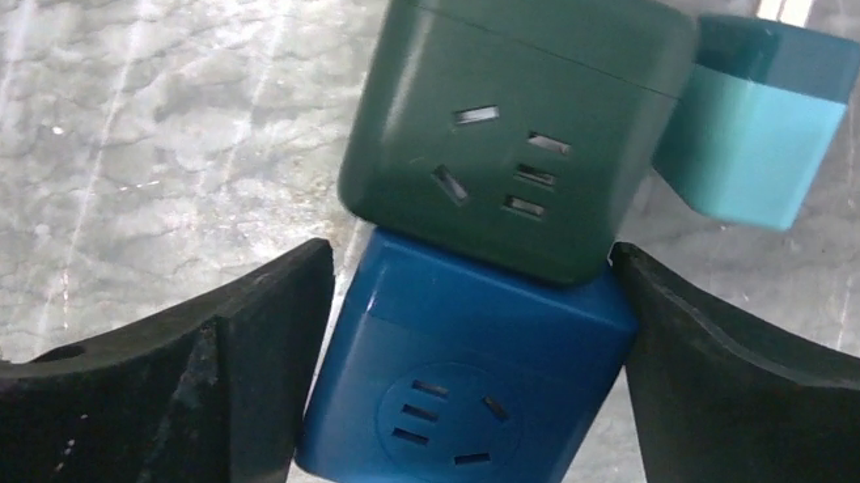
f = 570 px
To drag the green cube adapter at <761, 109> toward the centre of the photo, which way should it be pulled, right or left?
Left
Viewing this photo the right way up, on which side of the green cube adapter at <761, 109> does the blue cube adapter at <475, 355> appear: right or left?
Left
